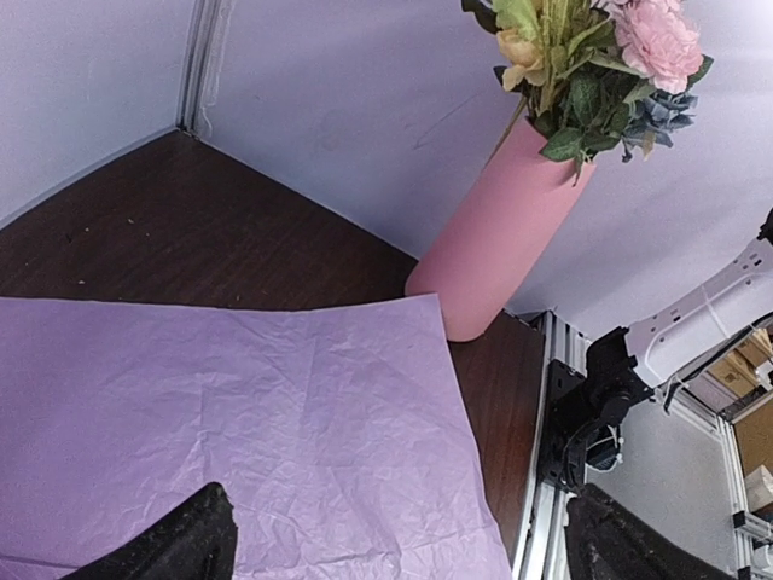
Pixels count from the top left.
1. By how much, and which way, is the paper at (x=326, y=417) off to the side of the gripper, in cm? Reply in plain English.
Centering the tool tip on the paper at (x=326, y=417) calls for a sideways translation of 7.1 centimetres to the left.
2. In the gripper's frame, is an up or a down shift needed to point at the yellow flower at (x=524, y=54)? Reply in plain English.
For pointing at the yellow flower at (x=524, y=54), the required vertical shift in gripper coordinates is up.
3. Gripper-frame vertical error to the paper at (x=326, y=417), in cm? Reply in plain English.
The up/down offset of the paper at (x=326, y=417) from the tool axis, in the gripper frame, is 16.8 centimetres down.
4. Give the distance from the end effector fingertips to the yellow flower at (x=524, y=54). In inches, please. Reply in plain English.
The distance from the fingertips to the yellow flower at (x=524, y=54) is 12.7 inches.
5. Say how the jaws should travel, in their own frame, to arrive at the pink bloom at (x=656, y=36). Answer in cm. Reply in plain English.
The TCP reaches the pink bloom at (x=656, y=36) after a tool-frame translation of 17.6 centimetres to the right, 17.1 centimetres up and 19.7 centimetres forward.
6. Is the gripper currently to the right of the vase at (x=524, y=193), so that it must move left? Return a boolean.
false
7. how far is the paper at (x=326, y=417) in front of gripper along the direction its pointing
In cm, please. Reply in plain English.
The forward distance from the fingertips along the tool axis to the paper at (x=326, y=417) is 23.3 centimetres.
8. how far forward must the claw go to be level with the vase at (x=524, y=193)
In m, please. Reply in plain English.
In the gripper's forward direction, the gap from the tips to the vase at (x=524, y=193) measures 0.311 metres.
